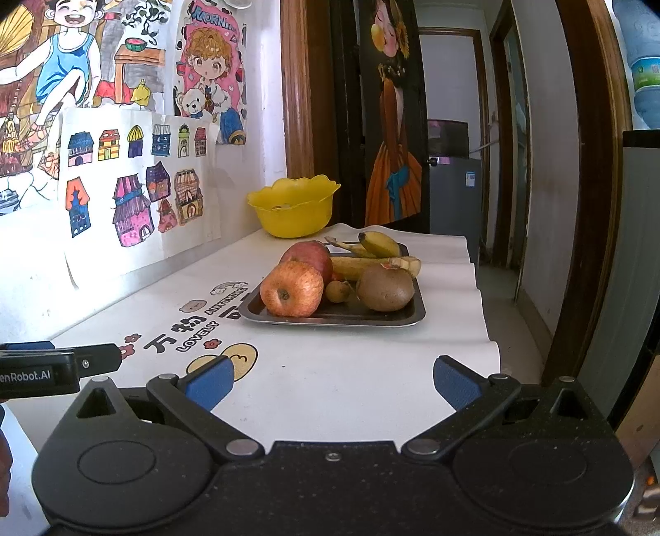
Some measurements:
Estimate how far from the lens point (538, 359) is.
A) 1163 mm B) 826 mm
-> A) 1163 mm
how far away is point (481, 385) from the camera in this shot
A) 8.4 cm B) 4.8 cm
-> A) 8.4 cm
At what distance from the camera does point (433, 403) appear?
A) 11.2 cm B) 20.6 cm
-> B) 20.6 cm
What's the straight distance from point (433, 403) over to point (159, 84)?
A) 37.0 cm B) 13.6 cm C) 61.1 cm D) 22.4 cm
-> C) 61.1 cm
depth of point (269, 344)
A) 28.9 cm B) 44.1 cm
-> A) 28.9 cm
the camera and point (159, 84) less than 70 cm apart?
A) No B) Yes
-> B) Yes
